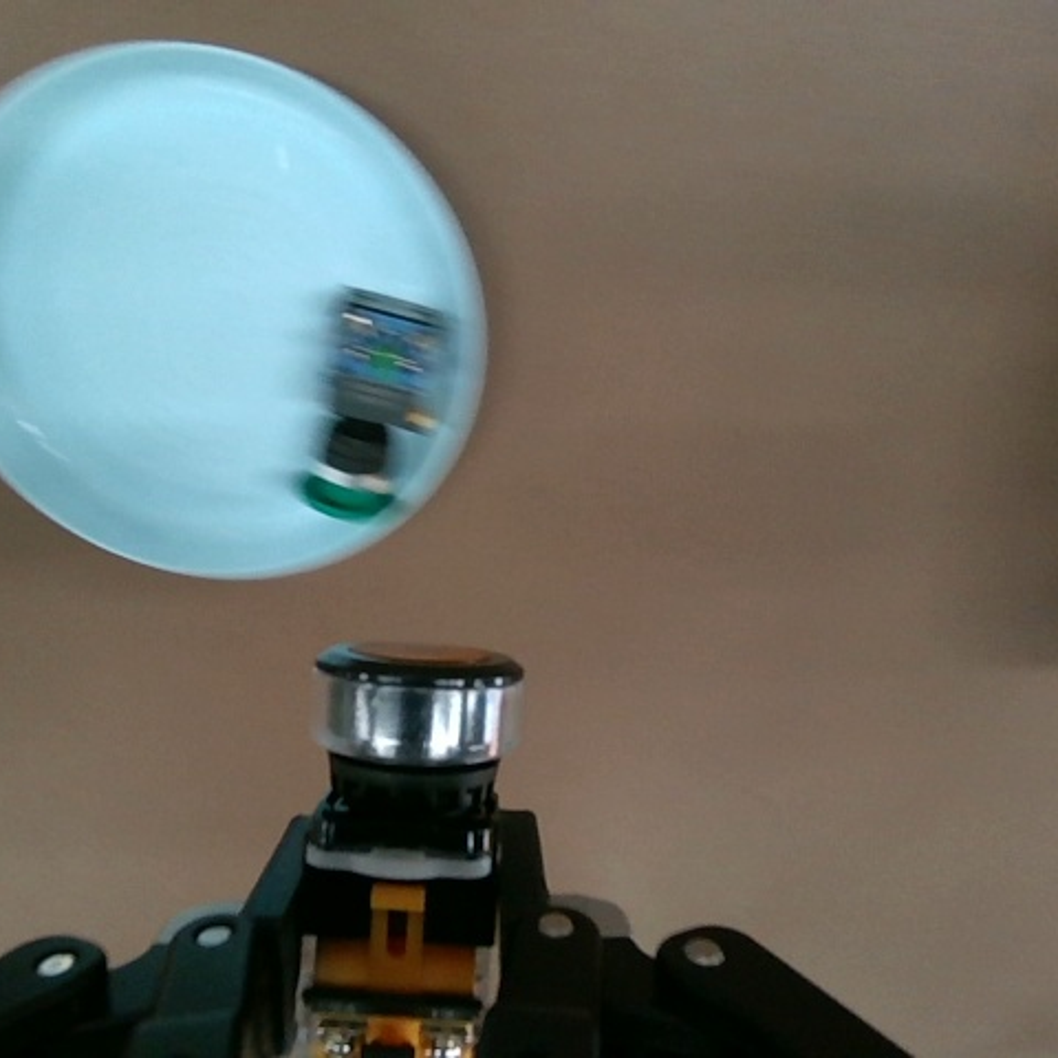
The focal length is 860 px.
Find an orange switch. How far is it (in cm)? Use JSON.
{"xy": [419, 710], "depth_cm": 13.1}
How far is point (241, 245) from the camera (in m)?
0.294
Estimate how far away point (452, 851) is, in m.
0.129
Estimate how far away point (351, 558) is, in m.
0.359
